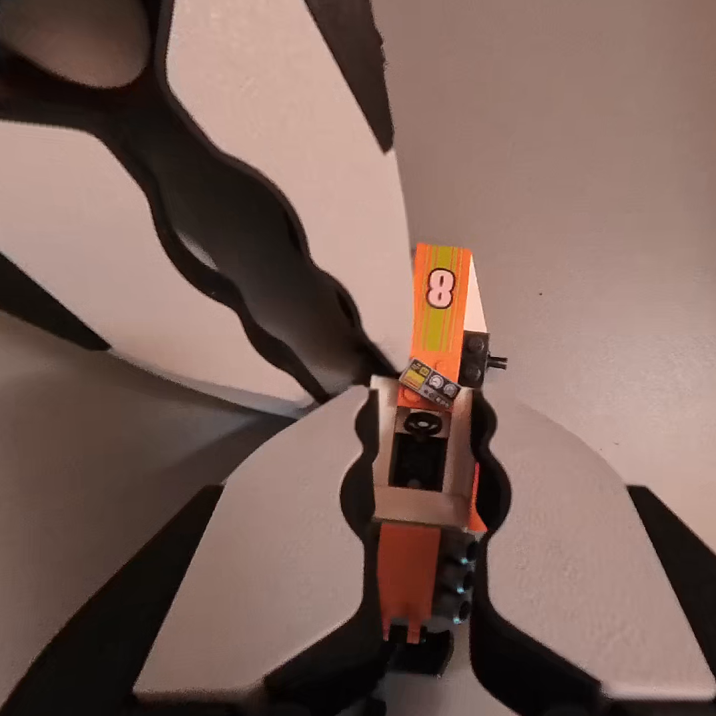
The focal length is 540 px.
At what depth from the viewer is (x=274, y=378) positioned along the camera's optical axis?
131mm

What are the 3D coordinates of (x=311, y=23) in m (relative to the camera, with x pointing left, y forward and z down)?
(0.006, 0.100, -0.054)

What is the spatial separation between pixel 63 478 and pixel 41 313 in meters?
0.082

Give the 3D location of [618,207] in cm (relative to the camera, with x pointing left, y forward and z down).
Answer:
(-8.1, 16.3, -4.5)

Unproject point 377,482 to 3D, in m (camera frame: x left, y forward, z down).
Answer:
(-0.007, 0.151, 0.037)

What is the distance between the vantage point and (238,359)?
127mm

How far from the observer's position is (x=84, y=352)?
0.579ft

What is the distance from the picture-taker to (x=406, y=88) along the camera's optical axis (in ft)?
0.570

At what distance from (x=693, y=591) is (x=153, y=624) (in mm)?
73

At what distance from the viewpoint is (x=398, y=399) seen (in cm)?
15.4

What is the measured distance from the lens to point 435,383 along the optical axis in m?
0.146

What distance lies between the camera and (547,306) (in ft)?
0.534

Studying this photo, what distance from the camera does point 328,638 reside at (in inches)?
2.56

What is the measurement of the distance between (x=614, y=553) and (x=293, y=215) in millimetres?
86

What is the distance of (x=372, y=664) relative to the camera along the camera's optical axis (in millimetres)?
73

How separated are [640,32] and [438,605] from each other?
7.07 inches
